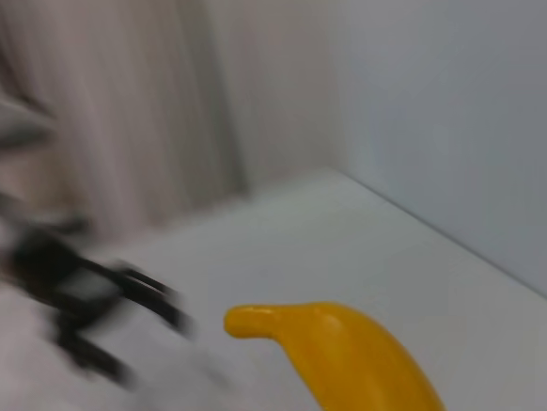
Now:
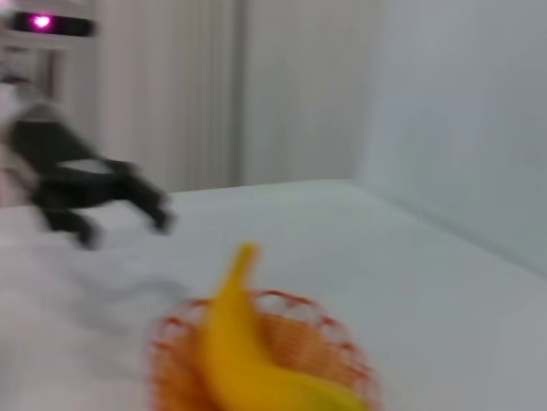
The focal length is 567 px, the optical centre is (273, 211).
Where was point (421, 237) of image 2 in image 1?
[431, 281]
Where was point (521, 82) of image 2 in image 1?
[516, 125]
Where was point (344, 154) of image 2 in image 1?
[346, 158]
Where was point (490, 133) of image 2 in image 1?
[490, 168]
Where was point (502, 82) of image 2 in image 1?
[497, 120]
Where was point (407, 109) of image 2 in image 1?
[404, 127]
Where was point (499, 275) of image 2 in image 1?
[511, 331]
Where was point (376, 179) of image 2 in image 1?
[381, 189]
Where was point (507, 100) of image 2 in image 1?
[504, 139]
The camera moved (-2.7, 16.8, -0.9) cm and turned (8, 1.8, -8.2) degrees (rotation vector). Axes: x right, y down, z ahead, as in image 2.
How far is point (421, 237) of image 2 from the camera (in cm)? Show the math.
In image 1: (431, 281)
Lens distortion: small
Corrected for the turn = (431, 281) rotated by (-8, -1.8, 8.2) degrees = (399, 384)
Shift in y = 384 − 237 = 147 px
Pixels from centre = 384 − 211 = 173 px
Depth = (focal length × move down − pixels from centre × move ahead) ÷ shift = (567 × 16.8 − 173 × (-0.9)) ÷ 147 = (9525.6 − (-155.7)) ÷ 147 = 9681.3 ÷ 147 = 65.9 cm
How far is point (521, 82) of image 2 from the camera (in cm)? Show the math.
In image 1: (516, 125)
Lens distortion: small
Corrected for the turn = (516, 125) rotated by (-8, -1.8, 8.2) degrees = (498, 239)
Shift in y = 239 − 82 = 157 px
Pixels from centre = 239 − 211 = 28 px
Depth = (focal length × move down − pixels from centre × move ahead) ÷ shift = (567 × 16.8 − 28 × (-0.9)) ÷ 157 = (9525.6 − (-25.2)) ÷ 157 = 9550.8 ÷ 157 = 60.8 cm
